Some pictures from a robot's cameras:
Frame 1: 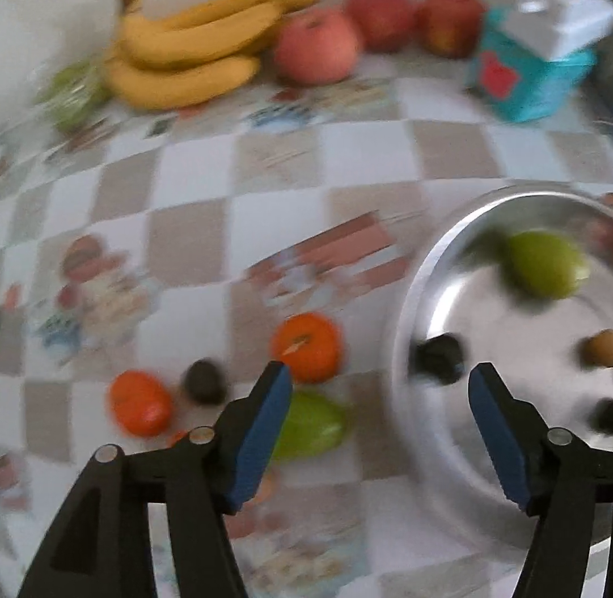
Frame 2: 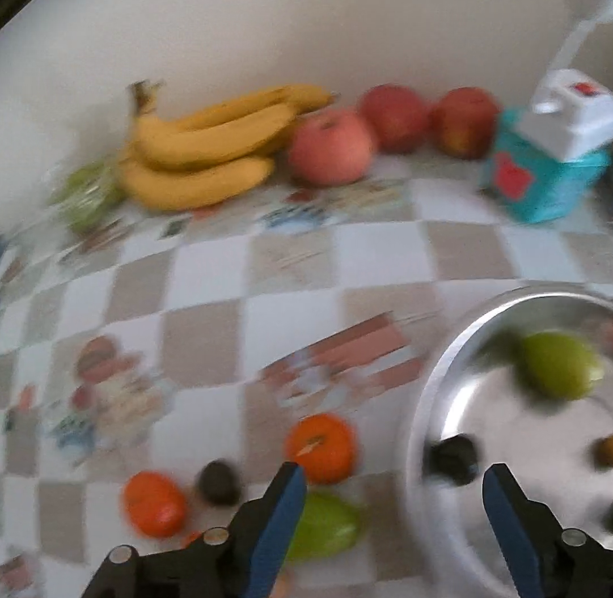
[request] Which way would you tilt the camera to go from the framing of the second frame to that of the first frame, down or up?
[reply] down
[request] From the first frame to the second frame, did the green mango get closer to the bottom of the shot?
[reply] yes
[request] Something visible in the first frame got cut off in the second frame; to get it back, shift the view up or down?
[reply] down
